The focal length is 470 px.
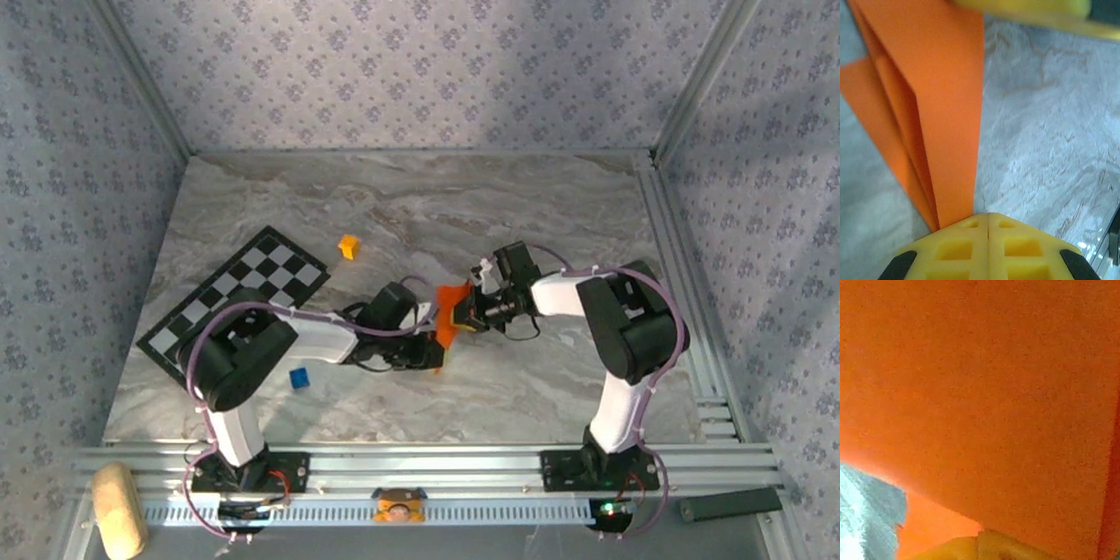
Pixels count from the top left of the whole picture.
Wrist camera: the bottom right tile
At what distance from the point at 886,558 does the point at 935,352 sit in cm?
8.3

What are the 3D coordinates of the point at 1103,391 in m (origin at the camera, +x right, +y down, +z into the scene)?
(0.016, -0.004, 0.061)

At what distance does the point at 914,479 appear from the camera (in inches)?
4.14

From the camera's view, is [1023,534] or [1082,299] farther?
[1023,534]

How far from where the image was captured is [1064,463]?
0.071 m

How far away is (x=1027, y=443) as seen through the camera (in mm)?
74

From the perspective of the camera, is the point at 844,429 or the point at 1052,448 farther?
the point at 844,429

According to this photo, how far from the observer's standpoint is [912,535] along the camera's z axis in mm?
117

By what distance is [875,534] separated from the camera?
145 millimetres

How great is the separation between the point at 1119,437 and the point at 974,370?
27 mm

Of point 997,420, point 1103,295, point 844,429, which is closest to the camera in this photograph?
point 1103,295

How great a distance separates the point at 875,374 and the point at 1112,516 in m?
0.059

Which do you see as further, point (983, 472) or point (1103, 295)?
point (983, 472)

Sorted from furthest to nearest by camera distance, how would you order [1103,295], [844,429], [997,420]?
[844,429]
[997,420]
[1103,295]

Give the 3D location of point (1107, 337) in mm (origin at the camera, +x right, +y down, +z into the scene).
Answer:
(16, -10, 58)

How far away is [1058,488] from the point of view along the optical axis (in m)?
0.073

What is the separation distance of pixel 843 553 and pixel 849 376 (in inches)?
3.59

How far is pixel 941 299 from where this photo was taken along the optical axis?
0.078m

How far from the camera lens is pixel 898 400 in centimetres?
9.9

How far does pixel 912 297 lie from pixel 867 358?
0.024m

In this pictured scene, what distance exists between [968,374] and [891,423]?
0.104 feet

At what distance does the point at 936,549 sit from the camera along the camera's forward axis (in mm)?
85

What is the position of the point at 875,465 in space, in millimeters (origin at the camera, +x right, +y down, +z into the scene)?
(-26, 11, 117)
